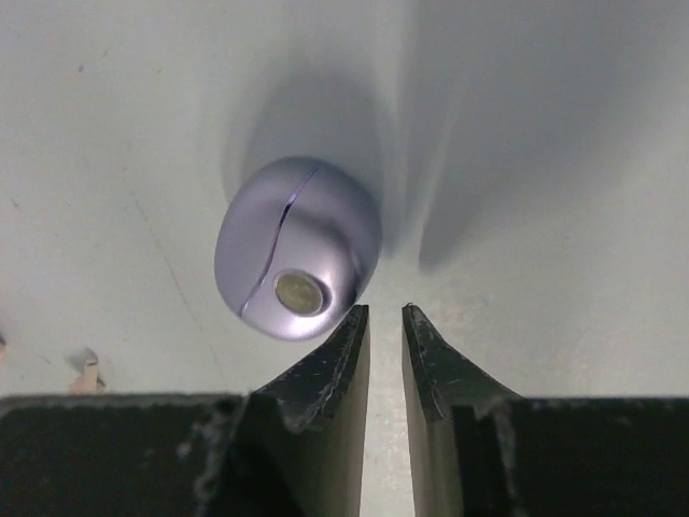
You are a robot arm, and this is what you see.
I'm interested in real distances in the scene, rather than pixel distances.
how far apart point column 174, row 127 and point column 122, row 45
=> 0.027 m
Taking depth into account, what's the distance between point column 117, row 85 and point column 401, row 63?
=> 0.095 m
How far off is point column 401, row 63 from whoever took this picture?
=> 0.120 m
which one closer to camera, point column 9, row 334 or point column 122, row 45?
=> Point column 122, row 45
